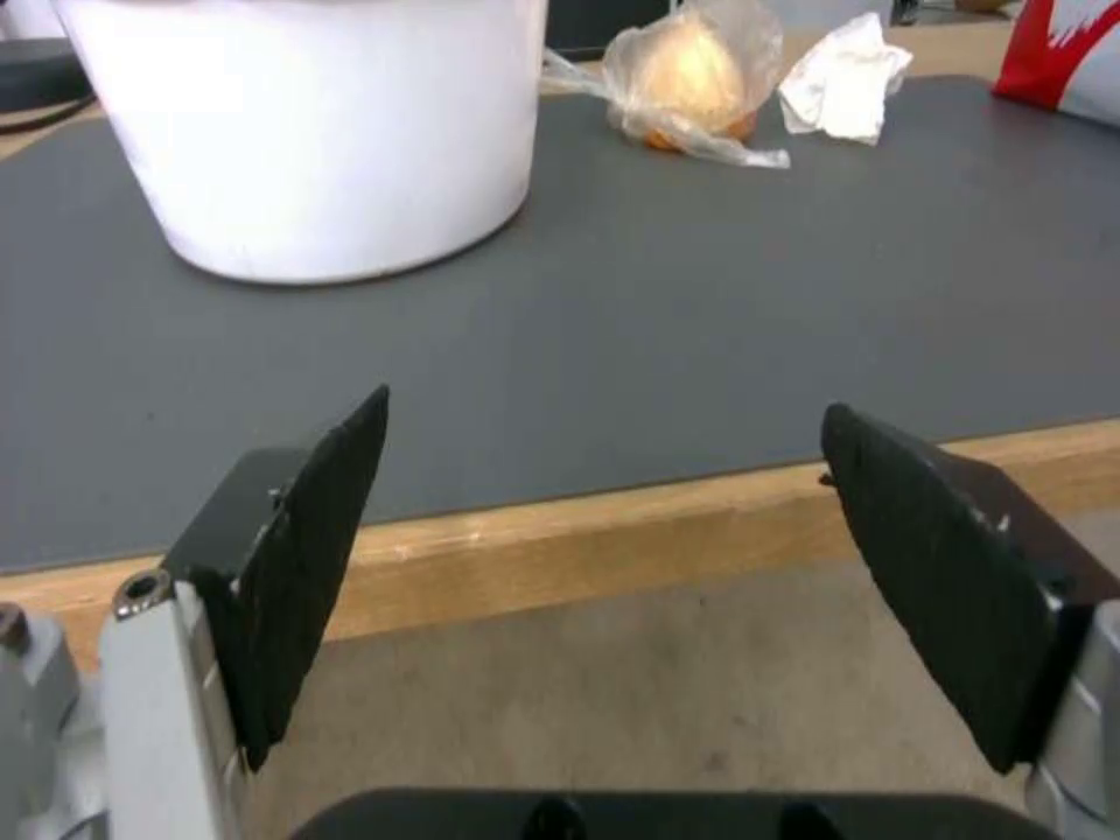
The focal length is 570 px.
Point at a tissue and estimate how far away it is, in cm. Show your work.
Position in the image: (834, 91)
Endpoints: (800, 59), (885, 95)
Size in pixels = sqrt((885 - 800)**2 + (95 - 59)**2) = 92 px
True size ~ 6.0 cm
Depth = focal length * true size / size in pixels = 570 * 6.0 / 92 = 37.2 cm
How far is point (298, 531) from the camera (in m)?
0.092
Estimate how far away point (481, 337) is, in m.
0.216
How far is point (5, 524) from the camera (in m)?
0.152
